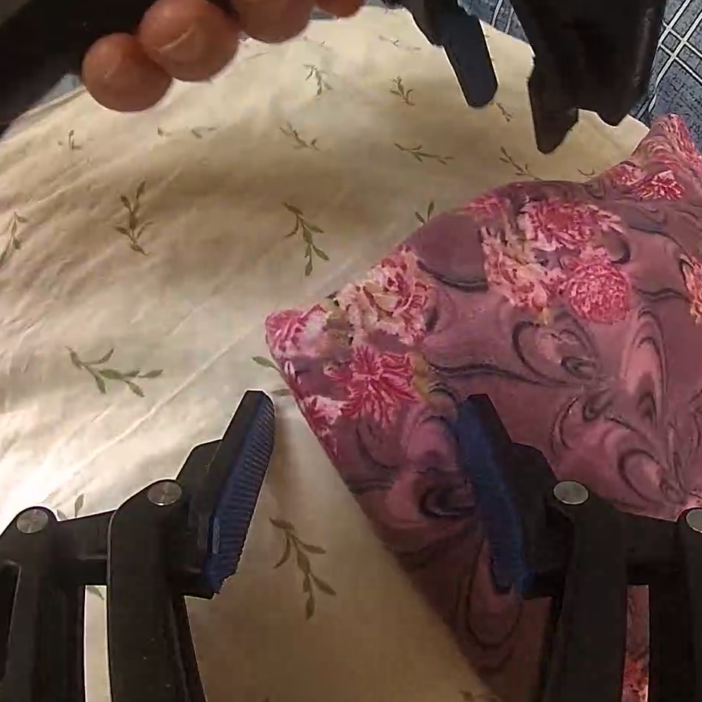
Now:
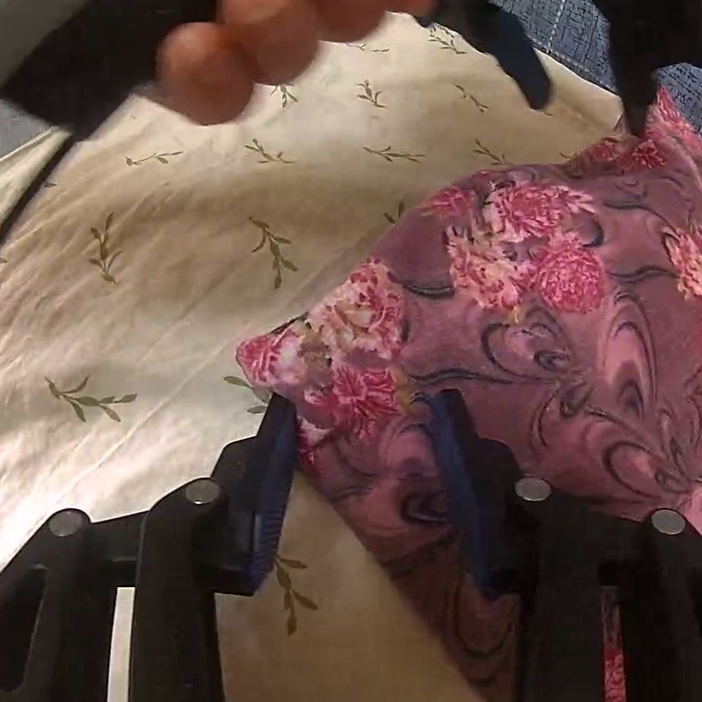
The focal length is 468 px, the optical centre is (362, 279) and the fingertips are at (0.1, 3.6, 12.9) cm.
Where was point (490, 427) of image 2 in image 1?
[516, 427]
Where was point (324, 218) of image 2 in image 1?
[357, 210]
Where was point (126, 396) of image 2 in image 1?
[151, 371]
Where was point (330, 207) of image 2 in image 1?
[363, 199]
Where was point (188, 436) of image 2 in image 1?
[214, 416]
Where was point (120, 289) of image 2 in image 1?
[149, 261]
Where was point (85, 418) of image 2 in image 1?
[106, 390]
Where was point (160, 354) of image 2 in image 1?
[189, 330]
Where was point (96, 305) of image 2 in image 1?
[124, 275]
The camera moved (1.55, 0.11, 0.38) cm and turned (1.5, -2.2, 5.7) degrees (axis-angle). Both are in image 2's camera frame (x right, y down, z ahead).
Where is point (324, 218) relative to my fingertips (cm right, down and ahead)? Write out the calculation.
Same point in image 1: (357, 210)
Lens distortion: small
With the camera's turn undone = (357, 210) rotated by (-1.5, 2.2, -5.7) degrees = (369, 222)
Disparity in x = 369 - 324 = 45 px
Pixels from centre = 369 - 362 = 7 px
Depth = (focal length * move right - pixels from centre * move ahead) / disparity = (468 * 1.55 - 7 * 0.38) / 45 = (725.4 - 2.66) / 45 = 722.74 / 45 = 16.1 cm
Right of the camera = (x - centre x) * depth / focal length = (324 - 362) * 16.1 / 468 = -1.3 cm
Down from the camera = (y - centre y) * depth / focal length = (218 - 279) * 16.1 / 468 = -2.1 cm
From the fingertips = (right, down, depth) - fingertips = (-1.3, -2.1, 16.1) - (0.1, 3.6, 12.9) = (-1.4, -5.7, 3.2) cm
Between the fingers? no
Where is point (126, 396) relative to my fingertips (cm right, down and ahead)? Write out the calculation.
Same point in image 1: (151, 371)
Lens distortion: too large to triangulate
Estimated depth: about 11.5 cm
Right of the camera: about -6.6 cm
Down from the camera: about 3.2 cm
From the fingertips = (right, down, depth) - fingertips = (-6.6, 3.2, 11.5) - (0.1, 3.6, 12.9) = (-6.7, -0.4, -1.4) cm
Between the fingers? no
